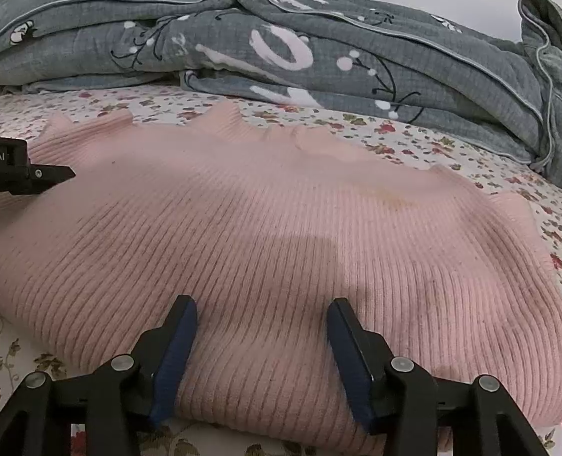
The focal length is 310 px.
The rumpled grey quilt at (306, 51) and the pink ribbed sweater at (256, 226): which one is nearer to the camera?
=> the pink ribbed sweater
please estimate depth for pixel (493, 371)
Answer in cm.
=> 9.0 centimetres
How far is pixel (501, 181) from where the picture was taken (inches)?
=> 12.5 inches
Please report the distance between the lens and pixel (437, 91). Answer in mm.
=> 382 millimetres
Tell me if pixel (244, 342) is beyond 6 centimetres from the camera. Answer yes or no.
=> yes
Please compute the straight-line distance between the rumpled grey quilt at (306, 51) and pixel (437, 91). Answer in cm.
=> 20.0 centimetres
